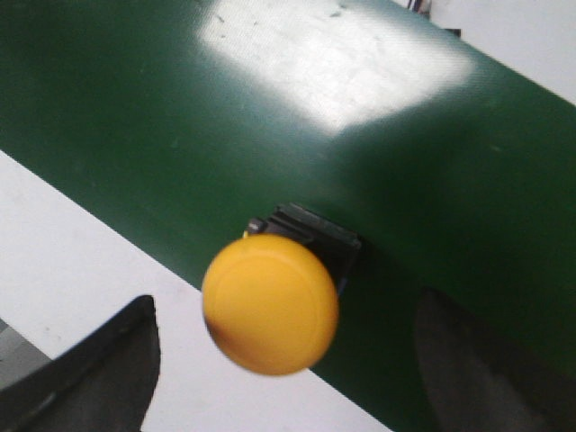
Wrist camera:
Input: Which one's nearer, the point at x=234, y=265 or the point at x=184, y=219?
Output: point at x=234, y=265
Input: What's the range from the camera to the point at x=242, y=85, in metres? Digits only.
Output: 0.189
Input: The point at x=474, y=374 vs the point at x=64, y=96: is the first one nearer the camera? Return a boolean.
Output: True
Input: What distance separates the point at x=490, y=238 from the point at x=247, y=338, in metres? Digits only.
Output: 0.113
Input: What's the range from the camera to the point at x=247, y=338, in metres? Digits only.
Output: 0.111
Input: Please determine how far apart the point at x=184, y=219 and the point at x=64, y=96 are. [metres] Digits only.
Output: 0.081
